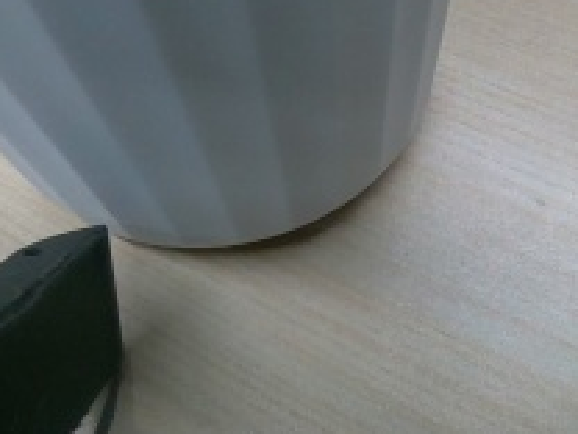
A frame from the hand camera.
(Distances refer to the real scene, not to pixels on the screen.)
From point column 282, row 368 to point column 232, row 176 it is 0.035m.
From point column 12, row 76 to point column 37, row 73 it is 0.003m.
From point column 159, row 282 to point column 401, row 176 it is 0.047m.
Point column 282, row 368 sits 0.099m from the camera.
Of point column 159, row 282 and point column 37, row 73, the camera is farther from point column 159, row 282.
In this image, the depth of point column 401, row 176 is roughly 0.112m.
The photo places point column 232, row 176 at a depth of 0.082m.
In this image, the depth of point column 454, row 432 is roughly 0.091m.
